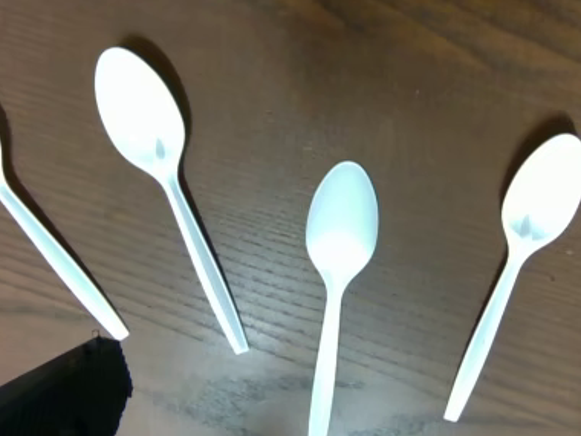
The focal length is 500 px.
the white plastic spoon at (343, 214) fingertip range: 6 inches
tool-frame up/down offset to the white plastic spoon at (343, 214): 2 inches down
